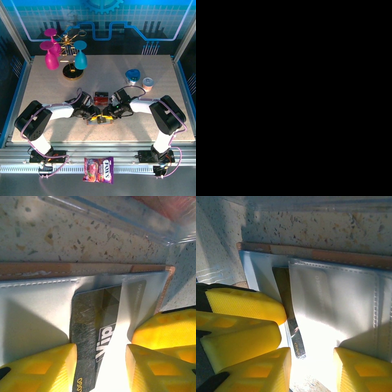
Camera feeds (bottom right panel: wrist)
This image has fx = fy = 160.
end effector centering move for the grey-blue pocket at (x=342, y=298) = right 14 mm, then up 38 mm
